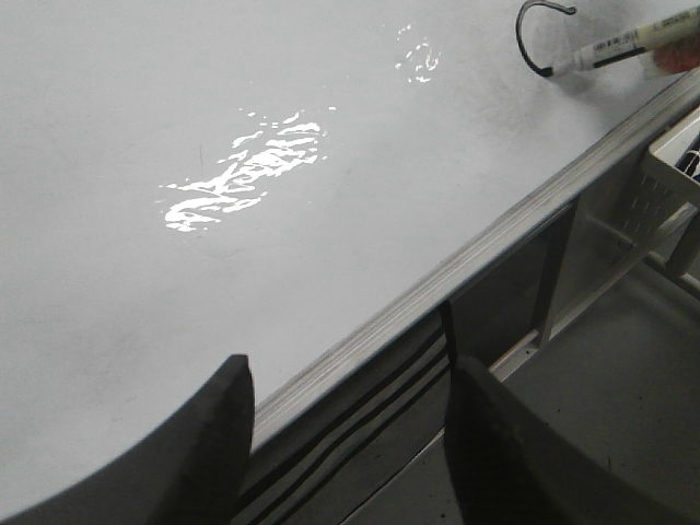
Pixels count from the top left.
Q: Give an estimate of the distance between the surface at (118,339) and the surface at (451,282). Report lengths in inches.
A: approximately 7.4 in
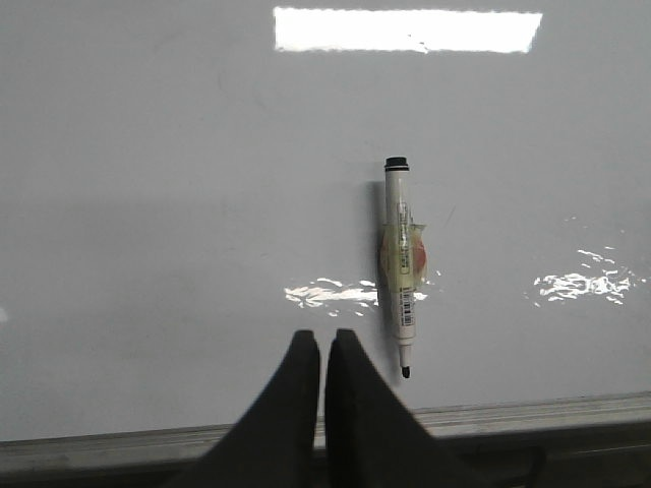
Q: Give an estimate of the distance between the surface at (366,332) and the surface at (78,120). Report lengths in inches.
A: approximately 8.7 in
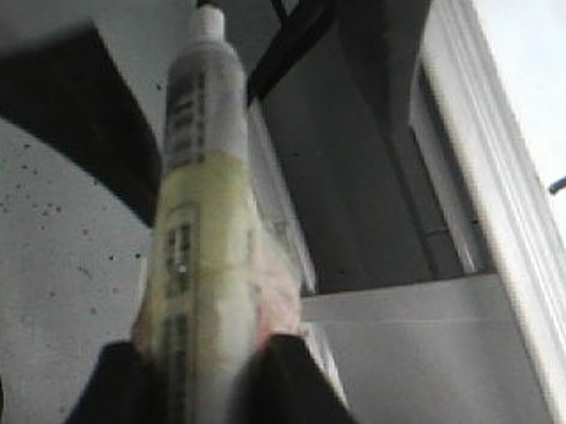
Q: Give an estimate of the distance between the surface at (98,112) and the surface at (195,340). Report lengths in inches.
A: approximately 1.7 in
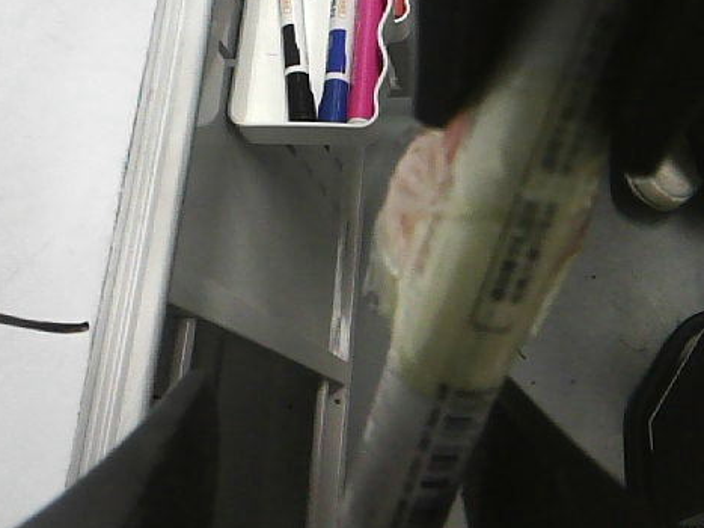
Q: Give an estimate of the distance between the surface at (238,308) and the surface at (689,195). Report lengths in inches.
A: approximately 30.4 in
